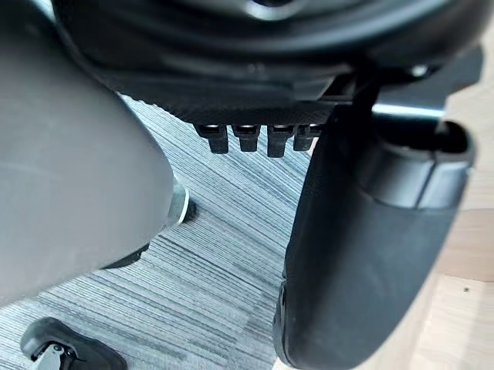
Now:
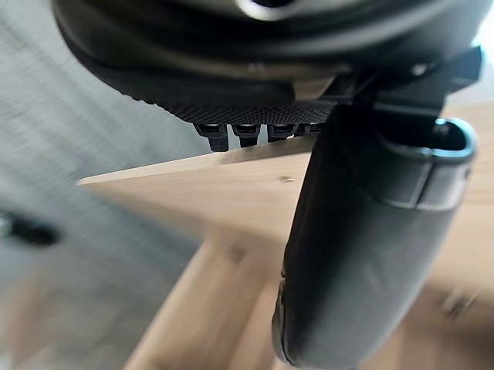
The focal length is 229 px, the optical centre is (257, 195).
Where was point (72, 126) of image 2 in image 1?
hidden
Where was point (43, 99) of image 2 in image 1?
hidden
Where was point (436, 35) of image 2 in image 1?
on the gripper
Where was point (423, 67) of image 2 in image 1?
on the gripper
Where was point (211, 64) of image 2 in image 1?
on the gripper
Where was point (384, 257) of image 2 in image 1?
on the gripper
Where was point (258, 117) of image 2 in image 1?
on the gripper
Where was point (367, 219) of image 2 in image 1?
on the gripper
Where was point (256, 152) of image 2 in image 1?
moved
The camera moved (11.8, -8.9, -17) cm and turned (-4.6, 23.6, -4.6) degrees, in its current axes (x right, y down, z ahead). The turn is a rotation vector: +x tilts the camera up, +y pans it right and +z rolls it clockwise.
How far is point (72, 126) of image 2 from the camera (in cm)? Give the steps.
In image 1: hidden, so can't triangulate
Depth: about 54.8 cm
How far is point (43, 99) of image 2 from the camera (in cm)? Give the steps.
In image 1: hidden, so can't triangulate
Depth: about 50.5 cm
